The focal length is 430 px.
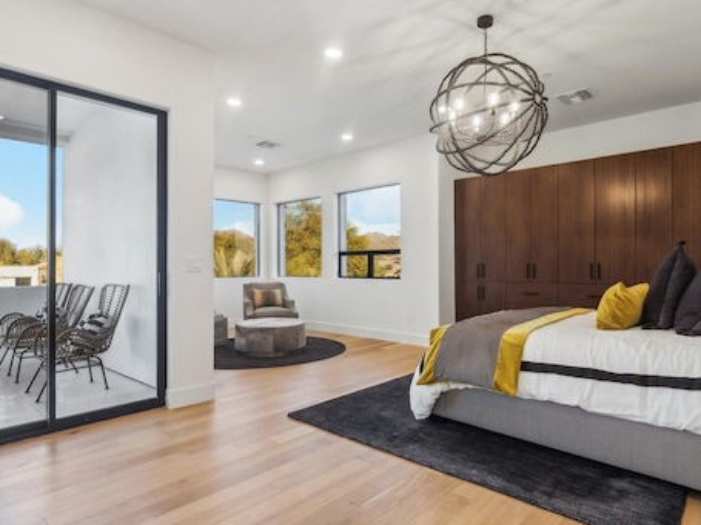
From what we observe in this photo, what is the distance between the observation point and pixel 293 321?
18.7ft

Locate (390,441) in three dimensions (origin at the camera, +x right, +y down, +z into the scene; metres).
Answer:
(0.26, 1.13, 2.68)

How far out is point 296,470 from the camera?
2.34m

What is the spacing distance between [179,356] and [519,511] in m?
2.68

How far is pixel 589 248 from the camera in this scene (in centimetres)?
455

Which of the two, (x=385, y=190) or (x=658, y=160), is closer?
(x=658, y=160)

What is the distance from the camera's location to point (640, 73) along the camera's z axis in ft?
12.1

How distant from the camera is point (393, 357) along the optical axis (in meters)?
5.15

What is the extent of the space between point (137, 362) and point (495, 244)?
4.09 m

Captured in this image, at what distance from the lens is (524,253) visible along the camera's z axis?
503 cm

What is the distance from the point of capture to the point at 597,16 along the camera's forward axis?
2912 millimetres

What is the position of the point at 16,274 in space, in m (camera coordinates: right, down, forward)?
(-2.50, 0.10, 3.40)

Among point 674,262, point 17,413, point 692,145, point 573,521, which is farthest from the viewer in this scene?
point 692,145

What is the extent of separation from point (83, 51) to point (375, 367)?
146 inches

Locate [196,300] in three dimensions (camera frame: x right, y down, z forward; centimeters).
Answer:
(-125, 32, 360)

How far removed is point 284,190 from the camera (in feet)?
26.1

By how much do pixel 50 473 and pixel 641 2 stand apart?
456 cm

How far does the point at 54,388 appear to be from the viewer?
3116mm

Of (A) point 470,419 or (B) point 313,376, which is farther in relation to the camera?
(B) point 313,376

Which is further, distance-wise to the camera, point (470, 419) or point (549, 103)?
point (549, 103)

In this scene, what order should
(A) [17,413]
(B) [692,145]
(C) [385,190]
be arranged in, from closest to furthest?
1. (A) [17,413]
2. (B) [692,145]
3. (C) [385,190]

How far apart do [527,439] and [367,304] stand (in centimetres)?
418

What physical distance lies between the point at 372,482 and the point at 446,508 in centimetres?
42
